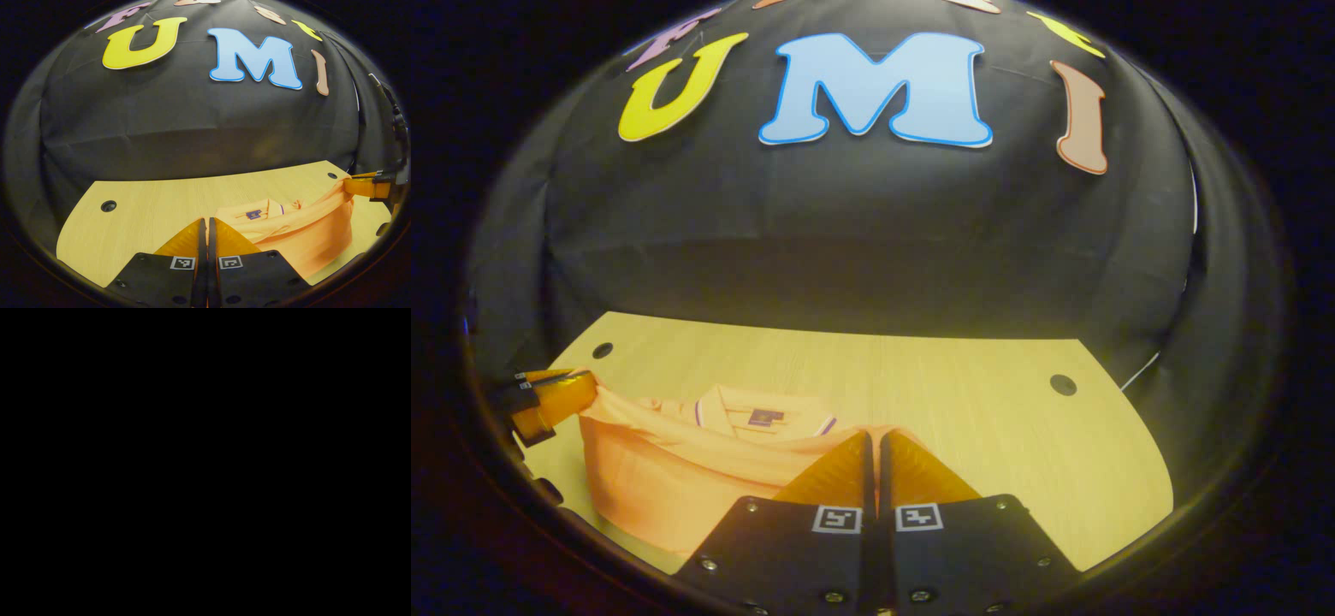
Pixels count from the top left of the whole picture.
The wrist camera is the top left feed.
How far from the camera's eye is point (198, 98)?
1.279 ft

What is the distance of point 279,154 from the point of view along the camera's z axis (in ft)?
1.614

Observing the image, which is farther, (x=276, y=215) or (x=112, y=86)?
(x=112, y=86)

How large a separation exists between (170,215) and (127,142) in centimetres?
30.4

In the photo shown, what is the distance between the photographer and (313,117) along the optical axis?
43.3cm

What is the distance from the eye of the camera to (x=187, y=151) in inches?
17.71

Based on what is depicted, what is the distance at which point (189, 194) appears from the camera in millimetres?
384

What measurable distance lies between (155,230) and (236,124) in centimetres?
41.7

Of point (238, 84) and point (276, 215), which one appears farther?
point (238, 84)

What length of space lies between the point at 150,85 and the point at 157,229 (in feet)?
1.499

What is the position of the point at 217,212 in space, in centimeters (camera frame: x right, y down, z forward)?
(3.1, 16.2, 30.5)

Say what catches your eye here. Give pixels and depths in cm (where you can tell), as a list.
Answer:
- orange shirt (300, 231)
- wooden table (137, 213): 30.0 cm
- black cloth wall (198, 128): 42.5 cm

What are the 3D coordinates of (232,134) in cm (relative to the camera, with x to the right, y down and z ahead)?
(8.8, -7.3, 44.3)

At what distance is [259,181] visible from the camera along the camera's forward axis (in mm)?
429

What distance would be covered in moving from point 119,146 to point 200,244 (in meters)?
0.460

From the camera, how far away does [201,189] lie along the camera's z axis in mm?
405

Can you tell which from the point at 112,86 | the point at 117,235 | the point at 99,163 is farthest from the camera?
the point at 99,163

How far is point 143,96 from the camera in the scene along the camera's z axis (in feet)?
1.195
